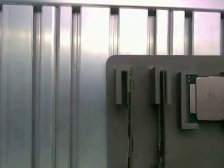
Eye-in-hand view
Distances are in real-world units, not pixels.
pixel (205, 39) → pixel (53, 5) length: 16.5 cm
pixel (53, 5) z distance from camera: 23.8 cm
real distance pixel (57, 43) to pixel (201, 120): 16.4 cm
pixel (44, 152) to pixel (172, 131) straight line: 13.3 cm
pixel (201, 120) z distance from camera: 21.0 cm
sensor-to-pixel (172, 131) distance: 22.0 cm
depth of pixel (44, 152): 22.5 cm
